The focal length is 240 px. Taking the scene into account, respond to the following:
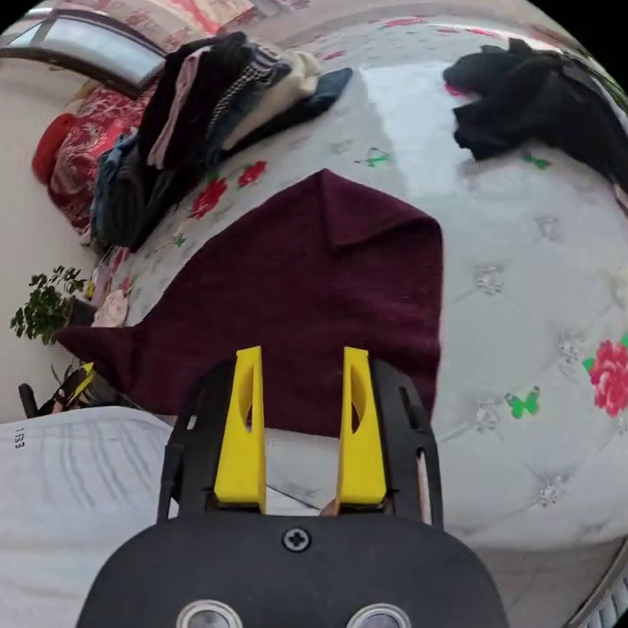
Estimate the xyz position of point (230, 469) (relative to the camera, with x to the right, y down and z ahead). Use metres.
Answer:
(-0.024, 0.046, 0.057)

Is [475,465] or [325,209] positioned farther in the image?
[325,209]

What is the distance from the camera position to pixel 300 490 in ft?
0.911

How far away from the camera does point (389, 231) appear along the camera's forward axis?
0.321 meters

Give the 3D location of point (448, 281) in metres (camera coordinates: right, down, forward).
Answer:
(0.177, -0.048, 0.289)

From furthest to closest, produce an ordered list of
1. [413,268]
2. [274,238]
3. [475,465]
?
[274,238] → [413,268] → [475,465]

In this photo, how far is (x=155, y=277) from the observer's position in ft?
2.359

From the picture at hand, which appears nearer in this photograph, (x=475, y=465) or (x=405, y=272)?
(x=475, y=465)

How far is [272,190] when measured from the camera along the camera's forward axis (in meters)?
0.527

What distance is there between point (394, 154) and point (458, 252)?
243 millimetres

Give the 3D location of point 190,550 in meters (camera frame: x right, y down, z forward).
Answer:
(-0.027, 0.052, 0.030)

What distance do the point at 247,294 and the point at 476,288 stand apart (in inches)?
14.18

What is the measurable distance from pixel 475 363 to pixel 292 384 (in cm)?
24.6

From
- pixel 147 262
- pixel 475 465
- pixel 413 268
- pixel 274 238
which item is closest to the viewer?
pixel 475 465

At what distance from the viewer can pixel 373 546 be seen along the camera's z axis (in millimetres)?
36

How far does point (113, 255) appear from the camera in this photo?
120.9cm

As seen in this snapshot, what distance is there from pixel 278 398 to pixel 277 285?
0.182 metres

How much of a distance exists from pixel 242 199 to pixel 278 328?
408 mm

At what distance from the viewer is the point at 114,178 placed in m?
0.596

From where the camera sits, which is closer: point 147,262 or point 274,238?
point 274,238

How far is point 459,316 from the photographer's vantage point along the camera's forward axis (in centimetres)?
27.1

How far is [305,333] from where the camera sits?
345 mm

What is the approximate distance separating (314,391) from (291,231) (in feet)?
0.884
